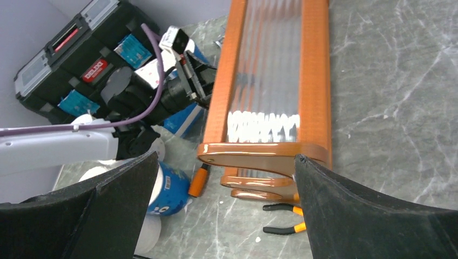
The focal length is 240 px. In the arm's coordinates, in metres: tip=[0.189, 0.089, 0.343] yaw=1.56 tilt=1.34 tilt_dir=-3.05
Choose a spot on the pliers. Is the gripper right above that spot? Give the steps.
Pliers: at (285, 231)
Where the gripper would land: (306, 211)
Error right in the image ≈ -0.040 m
Error up in the image ≈ -0.033 m
Image right, in the arm's axes = (cos(yaw), sin(yaw)) = (cos(1.56), sin(1.56)) = (0.011, 1.000)
Image up, in the arm's axes = (-sin(yaw), cos(yaw)) = (-1.000, 0.011)
Move = error right × image right + error up × image up = -0.040 × (0.011, 1.000) + (-0.033) × (-1.000, 0.011) = (0.033, -0.040) m
New position = tip + move = (0.189, 0.089) + (0.033, -0.040) = (0.222, 0.049) m
Length of the move = √(0.033² + (-0.040)²) = 0.052 m
Lined up (within 0.02 m)? 0.052 ≥ 0.02, so no
